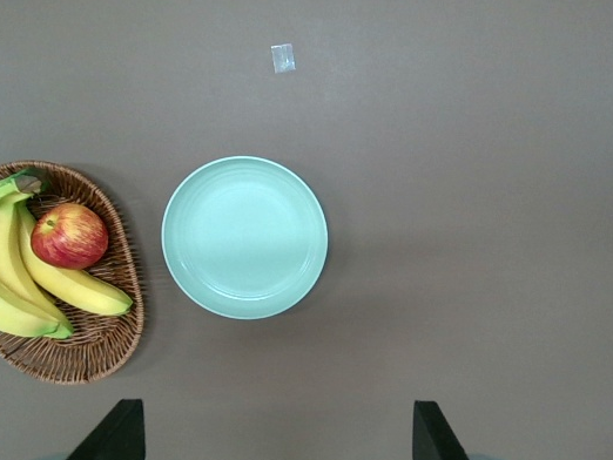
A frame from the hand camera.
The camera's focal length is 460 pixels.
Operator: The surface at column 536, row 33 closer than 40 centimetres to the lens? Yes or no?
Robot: no
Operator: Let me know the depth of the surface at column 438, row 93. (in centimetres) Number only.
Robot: 53.4
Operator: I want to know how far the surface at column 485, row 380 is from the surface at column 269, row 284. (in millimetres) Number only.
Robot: 314
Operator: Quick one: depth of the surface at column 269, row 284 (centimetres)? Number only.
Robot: 57.0
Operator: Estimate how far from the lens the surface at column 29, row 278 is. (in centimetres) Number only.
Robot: 52.2
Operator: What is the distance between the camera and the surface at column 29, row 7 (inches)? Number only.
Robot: 20.6
